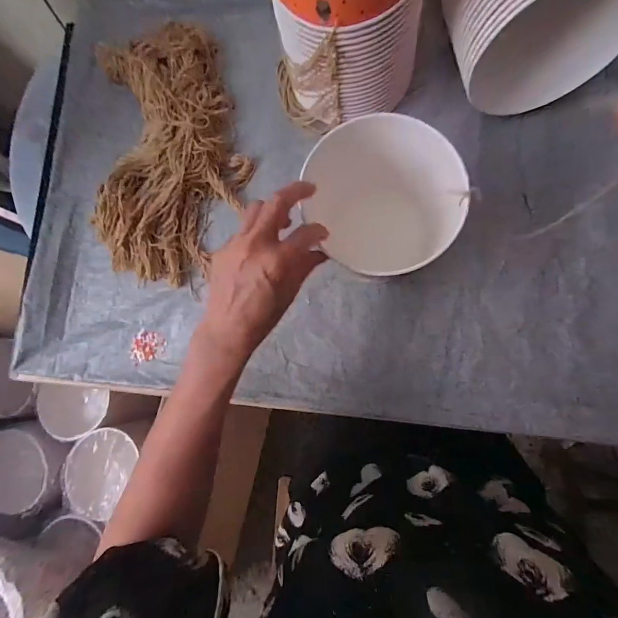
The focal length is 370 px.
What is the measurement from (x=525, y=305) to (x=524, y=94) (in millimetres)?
281

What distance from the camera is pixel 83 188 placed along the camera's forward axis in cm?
59.3

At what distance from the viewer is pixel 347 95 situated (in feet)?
1.489

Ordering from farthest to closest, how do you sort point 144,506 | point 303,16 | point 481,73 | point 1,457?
point 1,457
point 481,73
point 303,16
point 144,506

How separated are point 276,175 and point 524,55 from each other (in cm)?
34.6

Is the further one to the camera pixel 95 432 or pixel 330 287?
pixel 95 432

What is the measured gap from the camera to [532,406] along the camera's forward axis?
1.424 feet

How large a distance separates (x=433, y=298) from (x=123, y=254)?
43.4 centimetres

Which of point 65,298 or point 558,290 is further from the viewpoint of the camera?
point 65,298

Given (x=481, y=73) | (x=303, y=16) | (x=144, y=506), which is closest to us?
(x=144, y=506)

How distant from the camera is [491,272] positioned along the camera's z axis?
46.3 cm

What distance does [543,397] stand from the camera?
1.429 feet

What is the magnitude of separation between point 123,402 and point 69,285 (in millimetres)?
292

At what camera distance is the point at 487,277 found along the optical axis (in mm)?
464

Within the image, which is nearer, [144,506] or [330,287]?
[144,506]

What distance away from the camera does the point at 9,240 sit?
1048mm

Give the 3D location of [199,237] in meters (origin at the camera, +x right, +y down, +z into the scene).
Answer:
(-0.159, -0.104, 0.529)

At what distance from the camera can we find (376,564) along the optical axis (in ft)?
0.826

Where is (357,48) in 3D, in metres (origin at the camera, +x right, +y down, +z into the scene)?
(0.052, -0.279, 0.392)

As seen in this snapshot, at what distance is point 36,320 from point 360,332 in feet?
1.530

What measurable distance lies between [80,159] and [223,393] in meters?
0.518

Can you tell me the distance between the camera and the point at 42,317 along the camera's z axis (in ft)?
1.749

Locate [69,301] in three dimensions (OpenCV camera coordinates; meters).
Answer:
(-0.357, -0.011, 0.545)
